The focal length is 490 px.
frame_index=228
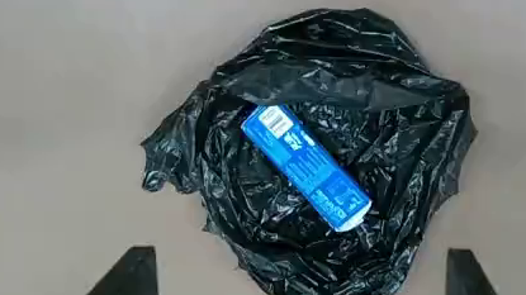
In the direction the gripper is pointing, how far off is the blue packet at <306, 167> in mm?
That'd be 420 millimeters.
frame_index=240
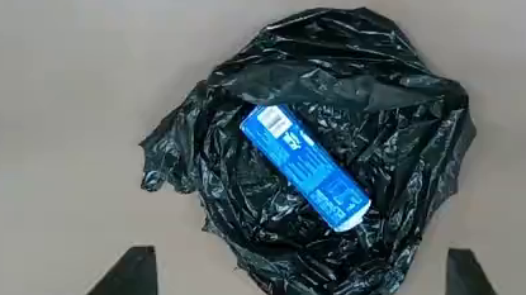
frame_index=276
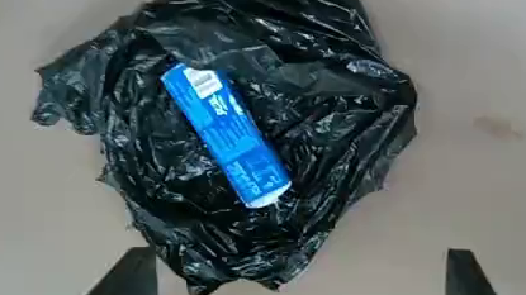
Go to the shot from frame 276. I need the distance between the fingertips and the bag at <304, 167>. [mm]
It's 448 millimeters.
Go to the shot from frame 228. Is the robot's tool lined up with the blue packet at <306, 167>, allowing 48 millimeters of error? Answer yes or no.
no
